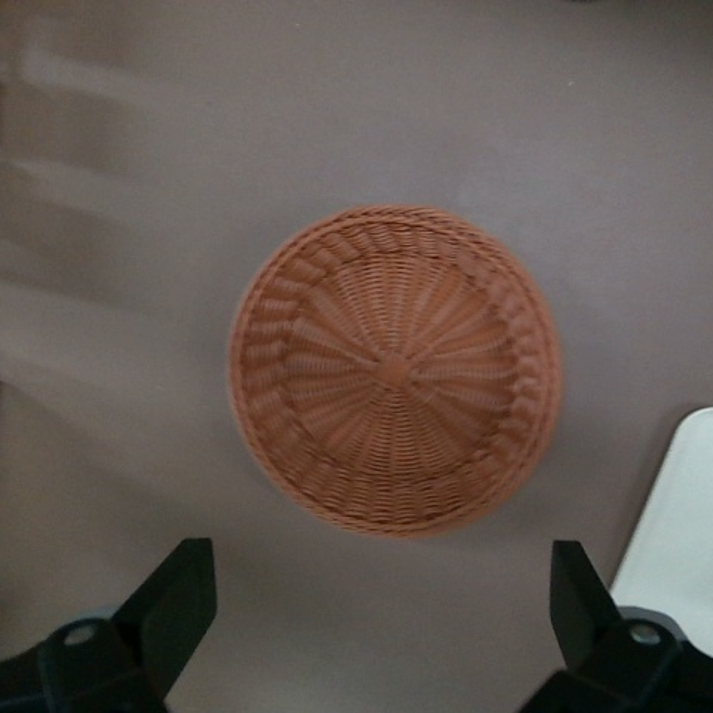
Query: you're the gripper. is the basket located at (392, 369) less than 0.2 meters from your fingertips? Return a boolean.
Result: false
